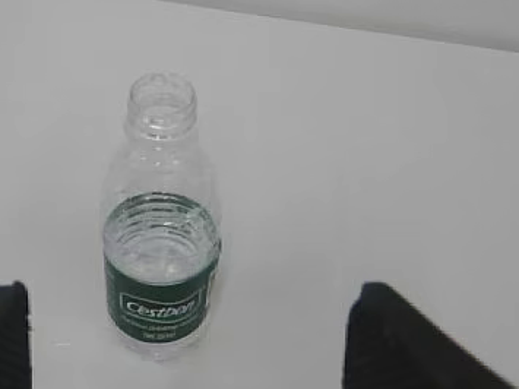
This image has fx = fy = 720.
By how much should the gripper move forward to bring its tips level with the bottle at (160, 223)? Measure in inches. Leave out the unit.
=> 7.6
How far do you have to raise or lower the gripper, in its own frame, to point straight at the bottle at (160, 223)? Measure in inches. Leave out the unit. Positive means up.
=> -3.6
